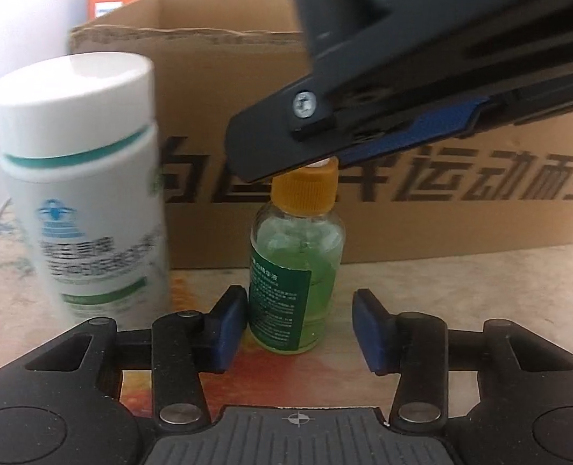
Please compare the table at (x=540, y=278) and the surface at (x=569, y=147) and say which is nearer to the camera.
The surface at (x=569, y=147).

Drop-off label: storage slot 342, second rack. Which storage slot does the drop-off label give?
The label gives storage slot 342.

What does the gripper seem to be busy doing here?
Grasping a small green bottle

i need the depth for the white vitamin jar at (x=83, y=192)
0.095 meters.

Tell me the distance between the camera and the surface at (x=169, y=9).
0.284 meters.

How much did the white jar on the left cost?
Can't tell from the photo

Depth of the surface at (x=568, y=366) from the viewer?
0.068 meters.

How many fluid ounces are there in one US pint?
16 US fluid ounces

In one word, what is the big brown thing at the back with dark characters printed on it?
Box

